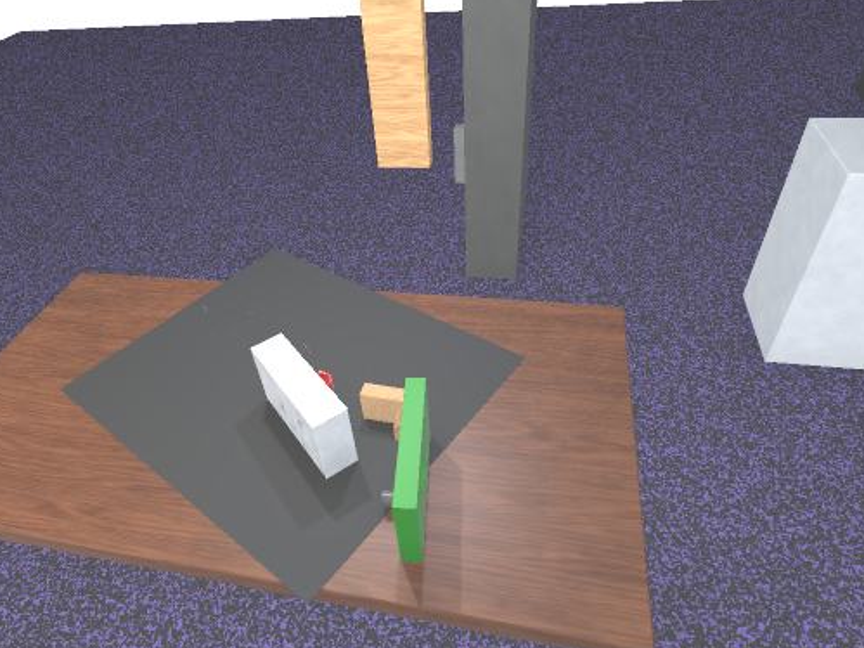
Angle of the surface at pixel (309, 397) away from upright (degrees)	90
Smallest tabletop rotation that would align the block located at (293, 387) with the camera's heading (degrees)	35
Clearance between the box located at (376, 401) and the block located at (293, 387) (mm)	42
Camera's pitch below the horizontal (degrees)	41
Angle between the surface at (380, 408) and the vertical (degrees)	0
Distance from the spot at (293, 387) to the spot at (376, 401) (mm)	111
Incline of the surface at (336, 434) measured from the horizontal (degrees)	90
